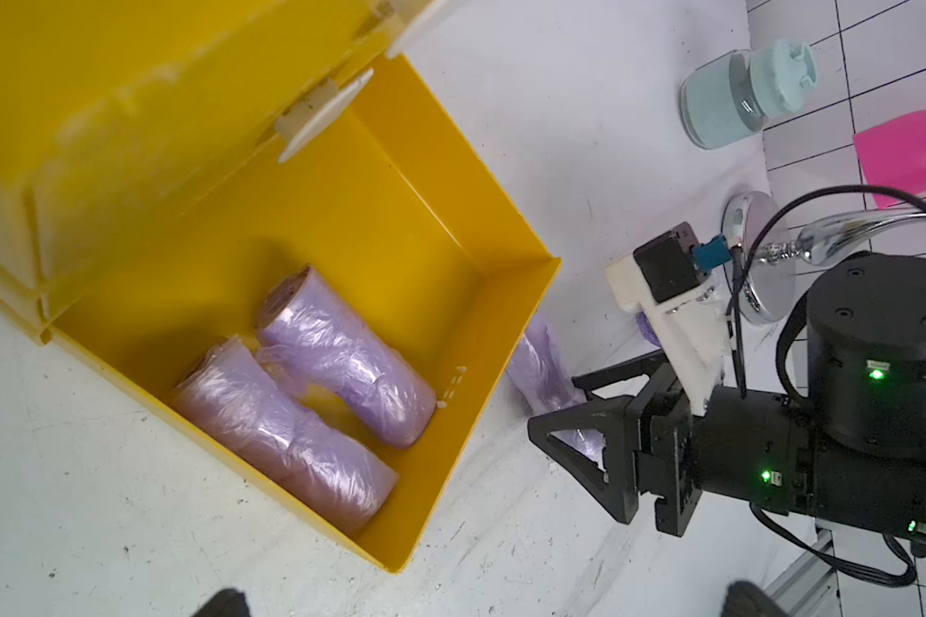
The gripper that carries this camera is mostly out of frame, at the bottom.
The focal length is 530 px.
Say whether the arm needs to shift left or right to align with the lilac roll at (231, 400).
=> left
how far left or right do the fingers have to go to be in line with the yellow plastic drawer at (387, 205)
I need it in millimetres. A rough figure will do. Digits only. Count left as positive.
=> 50
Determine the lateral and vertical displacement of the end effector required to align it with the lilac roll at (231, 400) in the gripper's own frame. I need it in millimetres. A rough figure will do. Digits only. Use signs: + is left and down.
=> [99, 43]
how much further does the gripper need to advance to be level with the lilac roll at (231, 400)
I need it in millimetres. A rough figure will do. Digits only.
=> 116
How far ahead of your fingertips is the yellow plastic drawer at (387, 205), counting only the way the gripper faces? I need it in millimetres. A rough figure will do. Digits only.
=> 247
